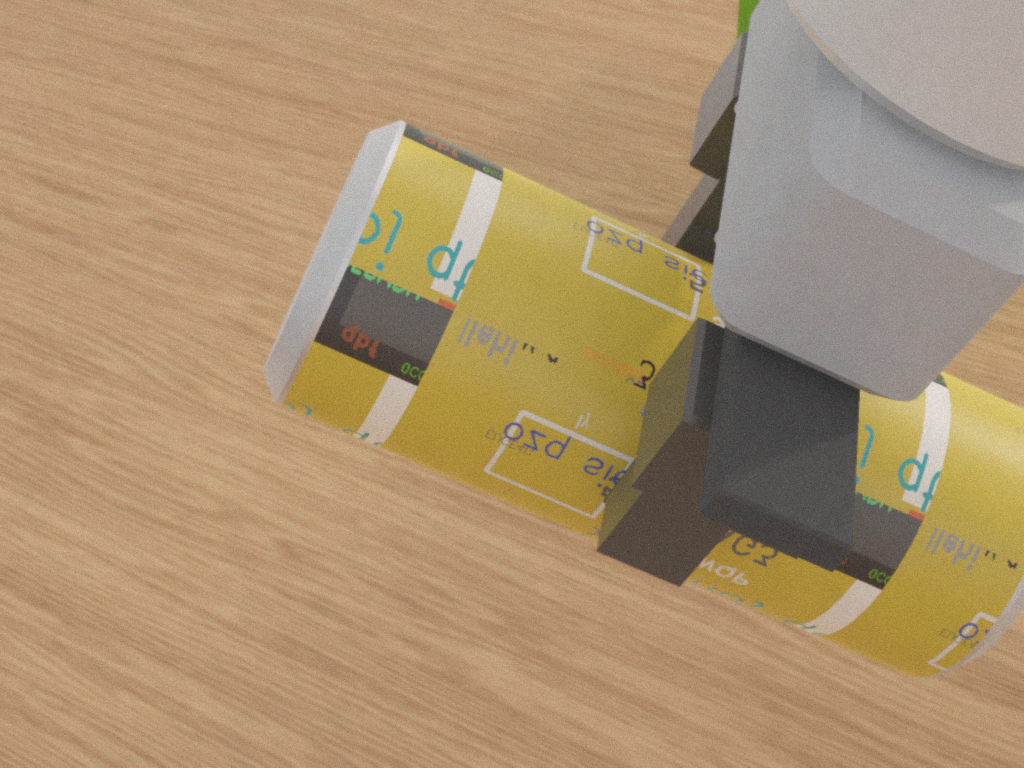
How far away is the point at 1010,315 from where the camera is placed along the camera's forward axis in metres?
2.149

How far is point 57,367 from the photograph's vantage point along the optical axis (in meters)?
2.106

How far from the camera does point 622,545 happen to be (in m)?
0.260

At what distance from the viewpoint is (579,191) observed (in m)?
2.451

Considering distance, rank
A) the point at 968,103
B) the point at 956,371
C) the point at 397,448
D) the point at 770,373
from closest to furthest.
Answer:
the point at 968,103, the point at 770,373, the point at 397,448, the point at 956,371

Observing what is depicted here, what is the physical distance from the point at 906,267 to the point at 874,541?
75 millimetres

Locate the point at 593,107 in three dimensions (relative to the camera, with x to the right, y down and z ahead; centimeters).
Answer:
(13.3, -45.2, 268.1)

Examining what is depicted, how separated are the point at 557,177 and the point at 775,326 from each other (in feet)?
7.510

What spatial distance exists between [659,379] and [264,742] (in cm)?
140.1

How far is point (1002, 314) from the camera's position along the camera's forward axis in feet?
7.059

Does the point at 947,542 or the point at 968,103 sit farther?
the point at 947,542

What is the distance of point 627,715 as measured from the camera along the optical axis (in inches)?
62.75

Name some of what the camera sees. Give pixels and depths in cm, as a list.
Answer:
- can [555,370]: 26.2 cm

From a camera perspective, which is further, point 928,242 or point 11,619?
point 11,619

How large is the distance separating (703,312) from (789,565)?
0.045 meters

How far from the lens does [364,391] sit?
0.265m

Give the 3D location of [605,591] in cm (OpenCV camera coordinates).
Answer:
(9.9, 22.0, 173.8)

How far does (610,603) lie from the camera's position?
1723mm
